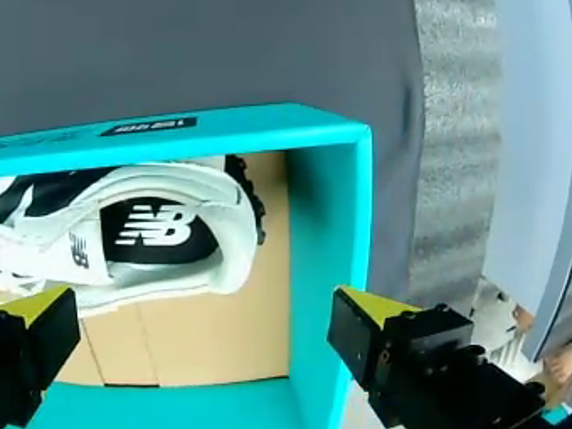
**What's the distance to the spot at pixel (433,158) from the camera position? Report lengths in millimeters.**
335

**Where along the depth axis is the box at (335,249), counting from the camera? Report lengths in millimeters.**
205

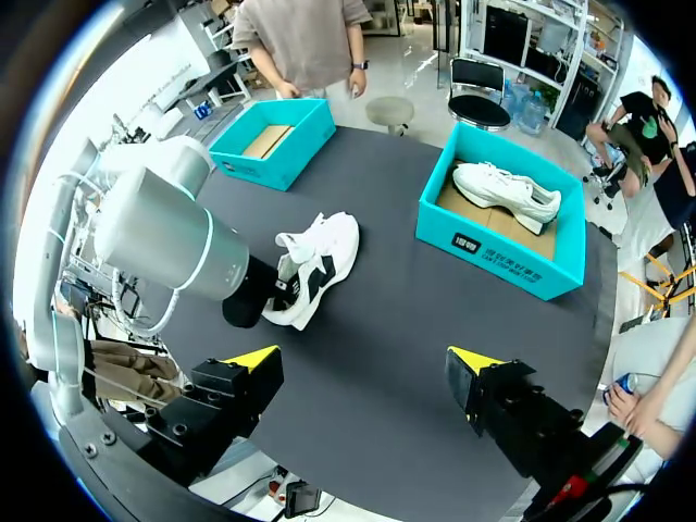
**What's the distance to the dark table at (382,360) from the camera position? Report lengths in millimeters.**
443

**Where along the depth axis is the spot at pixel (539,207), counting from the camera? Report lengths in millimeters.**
399

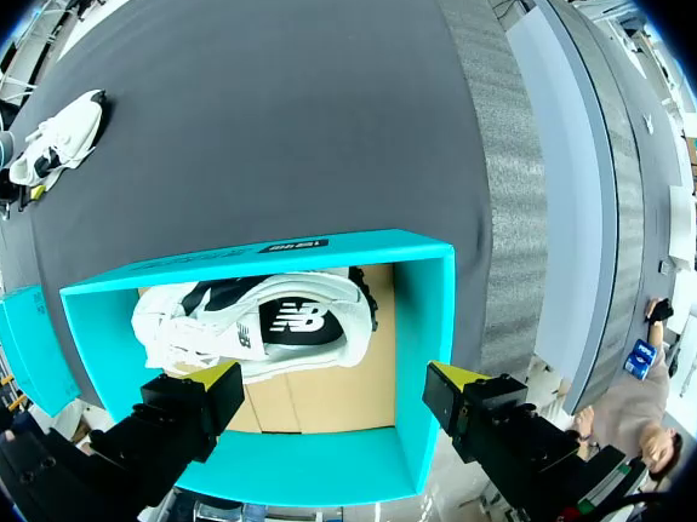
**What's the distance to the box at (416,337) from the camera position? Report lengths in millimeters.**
221

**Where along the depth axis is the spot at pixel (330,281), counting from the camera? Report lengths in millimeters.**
207

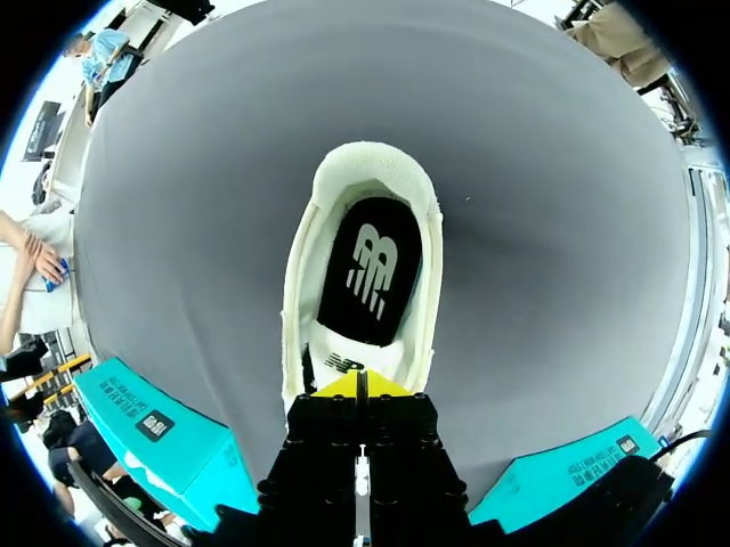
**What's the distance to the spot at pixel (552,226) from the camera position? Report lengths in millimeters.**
172

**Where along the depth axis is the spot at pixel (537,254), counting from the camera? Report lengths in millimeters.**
178

